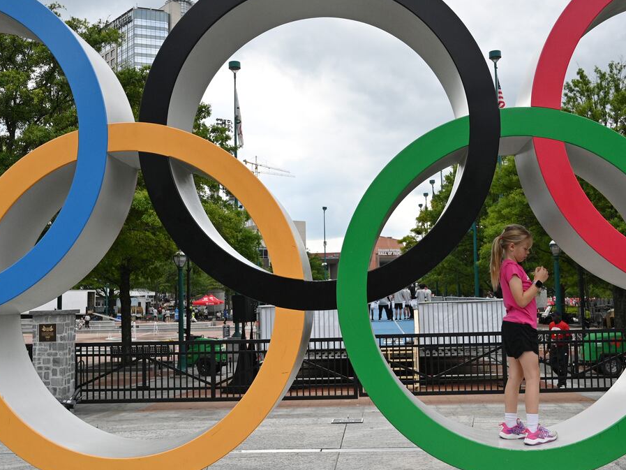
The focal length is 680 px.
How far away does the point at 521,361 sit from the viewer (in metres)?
5.85

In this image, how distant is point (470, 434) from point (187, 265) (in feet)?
79.2

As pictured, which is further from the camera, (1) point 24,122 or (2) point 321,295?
(1) point 24,122

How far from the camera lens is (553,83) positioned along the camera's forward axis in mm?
5916

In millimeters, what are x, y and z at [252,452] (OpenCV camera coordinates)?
(-729, 2639, 8221)

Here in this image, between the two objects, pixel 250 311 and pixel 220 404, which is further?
pixel 250 311

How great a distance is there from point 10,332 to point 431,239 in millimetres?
4132

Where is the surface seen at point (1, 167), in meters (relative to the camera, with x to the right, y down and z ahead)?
(-7.21, -1.55, 16.13)

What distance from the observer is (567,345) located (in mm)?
14710

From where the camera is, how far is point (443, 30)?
5888mm

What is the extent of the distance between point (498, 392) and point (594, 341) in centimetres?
236

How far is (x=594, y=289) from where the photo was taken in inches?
1345

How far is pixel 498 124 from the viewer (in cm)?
581

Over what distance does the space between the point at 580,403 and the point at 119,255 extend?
43.1 feet

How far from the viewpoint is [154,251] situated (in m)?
20.5

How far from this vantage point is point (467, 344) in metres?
14.7

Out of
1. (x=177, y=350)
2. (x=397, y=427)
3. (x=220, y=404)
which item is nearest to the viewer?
(x=397, y=427)

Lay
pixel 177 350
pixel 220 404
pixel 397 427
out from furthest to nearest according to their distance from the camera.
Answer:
pixel 177 350 > pixel 220 404 > pixel 397 427

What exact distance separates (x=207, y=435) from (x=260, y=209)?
200 centimetres

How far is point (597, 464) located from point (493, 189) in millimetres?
26471

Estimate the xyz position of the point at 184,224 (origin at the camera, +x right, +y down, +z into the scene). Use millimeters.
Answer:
(-1144, -92, 6133)

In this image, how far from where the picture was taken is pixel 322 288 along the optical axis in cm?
598
